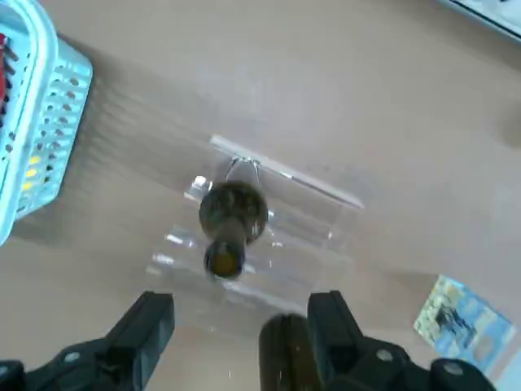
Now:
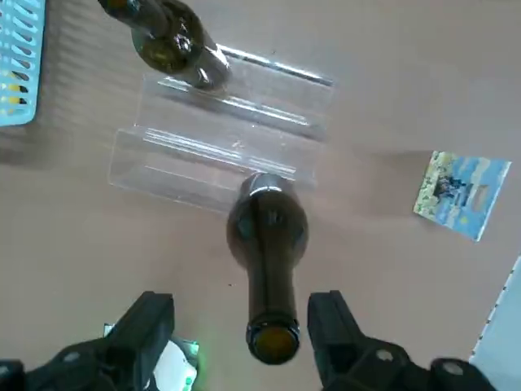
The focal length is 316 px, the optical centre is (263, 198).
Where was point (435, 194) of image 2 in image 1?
[436, 320]
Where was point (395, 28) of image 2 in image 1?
[424, 164]
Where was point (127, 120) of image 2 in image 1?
[152, 211]
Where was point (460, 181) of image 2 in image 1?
[464, 321]
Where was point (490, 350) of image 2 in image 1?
out of view
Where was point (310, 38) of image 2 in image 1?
[344, 161]
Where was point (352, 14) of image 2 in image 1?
[387, 145]
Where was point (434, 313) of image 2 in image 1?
out of view
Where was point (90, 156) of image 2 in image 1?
[108, 240]
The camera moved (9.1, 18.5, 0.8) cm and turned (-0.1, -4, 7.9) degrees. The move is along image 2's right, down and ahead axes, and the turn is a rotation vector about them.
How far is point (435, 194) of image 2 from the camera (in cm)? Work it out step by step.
In image 1: (436, 320)
Lens distortion: small
Corrected for the turn = (436, 320) rotated by (0.1, 4, -7.9) degrees = (482, 297)
Shift in y = 297 - 194 = 103 px
Pixels from centre = 297 - 198 = 99 px
Depth = (focal length · move down - pixels from centre · move ahead) / shift = (316 · 18.5 - 99 · 0.8) / 103 = (5846 - 79.2) / 103 = 5766.8 / 103 = 56.0 cm
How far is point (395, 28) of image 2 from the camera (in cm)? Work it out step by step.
In image 1: (424, 164)
Lens distortion: small
Corrected for the turn = (424, 164) rotated by (0.1, 4, -7.9) degrees = (446, 138)
Shift in y = 138 - 28 = 110 px
Pixels from centre = 138 - 198 = -60 px
Depth = (focal length · move down - pixels from centre · move ahead) / shift = (316 · 18.5 - (-60) · 0.8) / 110 = (5846 - (-48)) / 110 = 5894 / 110 = 53.6 cm
